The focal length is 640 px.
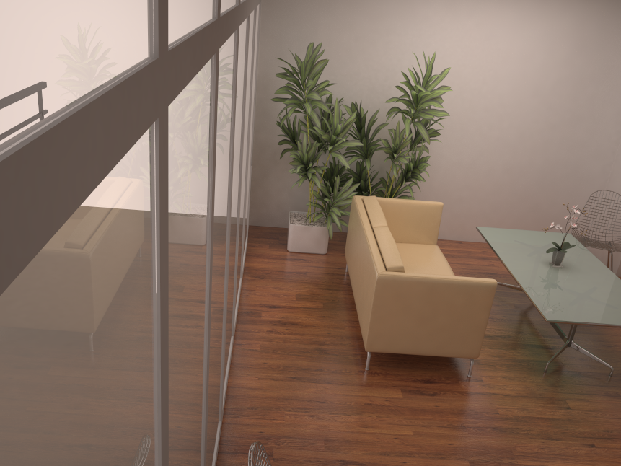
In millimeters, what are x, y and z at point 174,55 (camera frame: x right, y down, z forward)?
(-262, -339, 1241)

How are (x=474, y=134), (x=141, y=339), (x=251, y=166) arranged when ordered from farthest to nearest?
(x=474, y=134)
(x=251, y=166)
(x=141, y=339)

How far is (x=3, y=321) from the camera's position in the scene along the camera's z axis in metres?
0.51

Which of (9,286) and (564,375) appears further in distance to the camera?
(564,375)

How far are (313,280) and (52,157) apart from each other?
557cm

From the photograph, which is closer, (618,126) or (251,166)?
(251,166)

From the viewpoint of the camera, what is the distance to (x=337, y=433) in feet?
13.2

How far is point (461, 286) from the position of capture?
14.8ft

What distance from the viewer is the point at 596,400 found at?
15.3 ft

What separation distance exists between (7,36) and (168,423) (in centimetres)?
116

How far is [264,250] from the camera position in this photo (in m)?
6.68

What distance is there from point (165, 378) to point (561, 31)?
6466 mm

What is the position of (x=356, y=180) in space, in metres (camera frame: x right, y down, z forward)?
(0.48, -0.54, 6.76)

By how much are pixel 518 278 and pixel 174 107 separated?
14.4 ft

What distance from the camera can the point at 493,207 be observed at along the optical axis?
736 cm

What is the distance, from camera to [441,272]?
219 inches

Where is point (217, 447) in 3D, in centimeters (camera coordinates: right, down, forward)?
(-54, 126, 363)

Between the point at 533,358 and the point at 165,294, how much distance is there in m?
4.46

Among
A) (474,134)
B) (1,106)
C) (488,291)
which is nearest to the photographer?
(1,106)

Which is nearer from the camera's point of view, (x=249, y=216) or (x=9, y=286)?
(x=9, y=286)

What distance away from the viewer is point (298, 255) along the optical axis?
6.65m

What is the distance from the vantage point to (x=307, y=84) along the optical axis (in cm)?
604

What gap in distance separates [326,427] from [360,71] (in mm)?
3996
